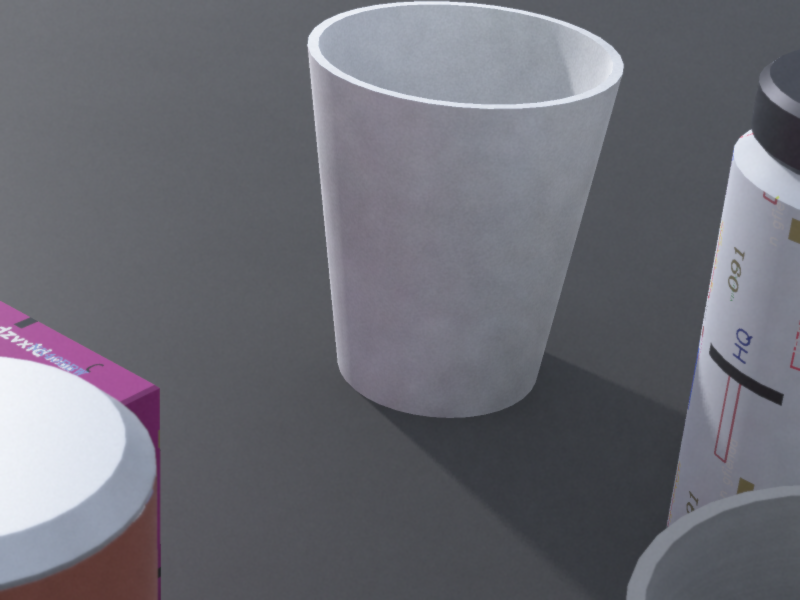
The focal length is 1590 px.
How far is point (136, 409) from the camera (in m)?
0.332
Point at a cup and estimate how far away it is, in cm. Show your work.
Location: (453, 192)
Edges: (319, 170), (574, 242)
Apparent span = √((574 − 319)² + (242 − 170)²) = 265 px
True span ≈ 7.7 cm
Depth = focal length × true span ÷ apparent span = 1590 × 7.7 ÷ 265 = 46.2 cm
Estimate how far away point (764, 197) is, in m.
0.346
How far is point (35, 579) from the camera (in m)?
0.194
